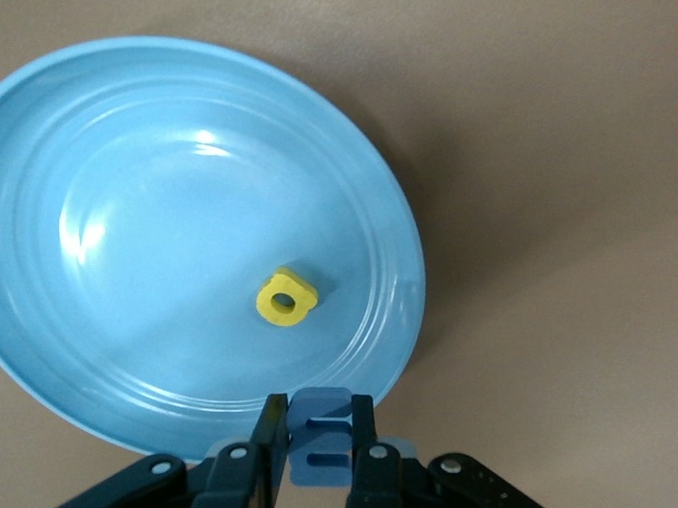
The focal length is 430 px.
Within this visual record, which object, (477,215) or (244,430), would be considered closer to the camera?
(477,215)

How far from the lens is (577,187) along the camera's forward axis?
0.18 meters

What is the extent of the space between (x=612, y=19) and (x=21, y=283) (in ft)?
0.87

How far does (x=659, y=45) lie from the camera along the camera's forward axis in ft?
0.52

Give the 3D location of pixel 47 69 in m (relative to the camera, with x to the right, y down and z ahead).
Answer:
(-0.098, -0.062, 0.143)

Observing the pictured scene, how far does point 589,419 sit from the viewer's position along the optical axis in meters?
0.23

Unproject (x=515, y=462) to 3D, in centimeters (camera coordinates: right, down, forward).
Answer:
(10.4, 12.4, 24.6)

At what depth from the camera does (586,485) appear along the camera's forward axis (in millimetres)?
253

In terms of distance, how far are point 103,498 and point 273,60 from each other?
150 millimetres

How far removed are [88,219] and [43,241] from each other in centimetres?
2.3

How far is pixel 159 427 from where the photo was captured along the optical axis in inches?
8.64

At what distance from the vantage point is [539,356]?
0.708ft

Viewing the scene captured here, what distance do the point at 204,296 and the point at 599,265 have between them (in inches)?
7.30

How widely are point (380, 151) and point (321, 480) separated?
0.13 meters

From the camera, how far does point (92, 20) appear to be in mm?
160

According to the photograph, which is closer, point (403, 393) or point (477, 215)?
point (477, 215)

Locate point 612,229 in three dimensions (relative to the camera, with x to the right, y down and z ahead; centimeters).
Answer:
(12.3, -1.1, 18.8)

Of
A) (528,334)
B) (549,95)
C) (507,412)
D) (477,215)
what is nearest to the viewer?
(549,95)

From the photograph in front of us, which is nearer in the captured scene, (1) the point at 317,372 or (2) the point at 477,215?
(2) the point at 477,215

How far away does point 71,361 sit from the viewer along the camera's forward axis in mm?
205

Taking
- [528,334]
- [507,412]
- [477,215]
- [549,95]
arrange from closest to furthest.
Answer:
[549,95] < [477,215] < [528,334] < [507,412]

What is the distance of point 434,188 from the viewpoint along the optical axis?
18.2 cm

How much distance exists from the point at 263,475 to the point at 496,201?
14.0cm
